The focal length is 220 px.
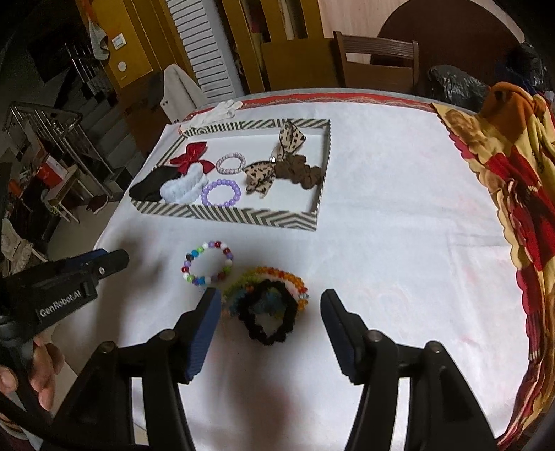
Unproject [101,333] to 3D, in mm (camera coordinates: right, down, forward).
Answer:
(-275, 167, 225)

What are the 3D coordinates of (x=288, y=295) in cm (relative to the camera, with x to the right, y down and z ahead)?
(1.1, 6.8, 20.6)

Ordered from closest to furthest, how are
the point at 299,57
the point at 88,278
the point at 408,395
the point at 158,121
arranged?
the point at 88,278 → the point at 408,395 → the point at 299,57 → the point at 158,121

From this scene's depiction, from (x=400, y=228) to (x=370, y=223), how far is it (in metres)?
0.04

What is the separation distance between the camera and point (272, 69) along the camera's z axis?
0.86 meters

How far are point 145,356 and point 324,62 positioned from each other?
3.598 ft

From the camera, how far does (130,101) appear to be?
857 mm

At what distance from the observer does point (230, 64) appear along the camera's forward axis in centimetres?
94.3

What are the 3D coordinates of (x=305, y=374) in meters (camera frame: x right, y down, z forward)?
(0.029, 0.145, 0.176)

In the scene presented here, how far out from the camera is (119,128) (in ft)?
6.64

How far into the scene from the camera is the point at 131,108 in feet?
2.88

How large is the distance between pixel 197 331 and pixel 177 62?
4.211ft

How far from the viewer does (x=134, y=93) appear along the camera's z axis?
839 millimetres

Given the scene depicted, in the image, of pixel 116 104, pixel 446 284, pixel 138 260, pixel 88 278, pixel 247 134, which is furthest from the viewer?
pixel 116 104

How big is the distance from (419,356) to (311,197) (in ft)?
0.84

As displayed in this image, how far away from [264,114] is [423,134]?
1.241ft

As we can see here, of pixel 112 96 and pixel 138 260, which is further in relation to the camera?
pixel 112 96

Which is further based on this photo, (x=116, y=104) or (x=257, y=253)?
(x=116, y=104)

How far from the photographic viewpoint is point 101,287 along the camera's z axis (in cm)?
27.7

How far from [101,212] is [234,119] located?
84.65 inches

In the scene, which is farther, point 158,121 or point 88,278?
point 158,121

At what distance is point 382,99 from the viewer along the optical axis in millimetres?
473

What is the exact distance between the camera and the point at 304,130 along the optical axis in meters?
0.39
